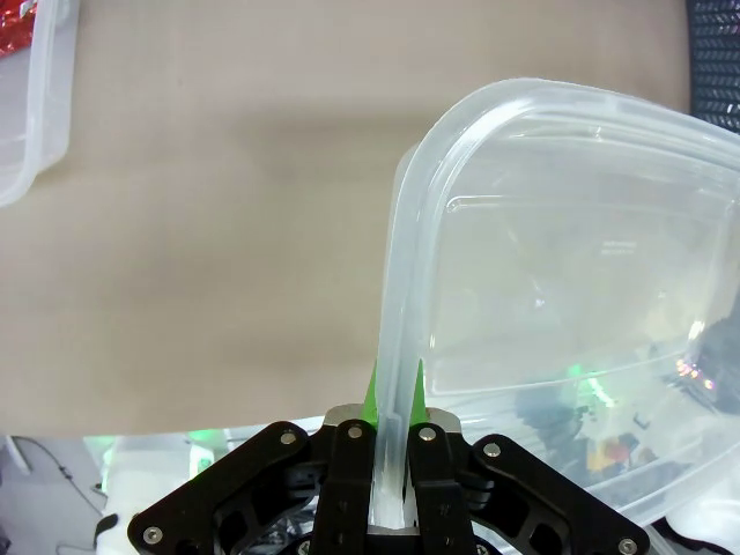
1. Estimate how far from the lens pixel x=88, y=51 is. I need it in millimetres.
It's about 252 millimeters away.
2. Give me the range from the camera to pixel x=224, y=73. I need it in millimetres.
Depth: 291 millimeters.
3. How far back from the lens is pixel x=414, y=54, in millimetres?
Close to 320 millimeters.
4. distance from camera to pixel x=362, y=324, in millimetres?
Roughly 402 millimeters from the viewpoint.
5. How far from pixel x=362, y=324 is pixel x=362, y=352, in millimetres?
The distance is about 31 millimeters.
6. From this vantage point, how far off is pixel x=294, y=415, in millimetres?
Estimated at 424 millimeters.
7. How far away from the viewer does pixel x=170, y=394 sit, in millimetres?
Approximately 381 millimeters.
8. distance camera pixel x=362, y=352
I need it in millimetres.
I'd estimate 413 millimeters.
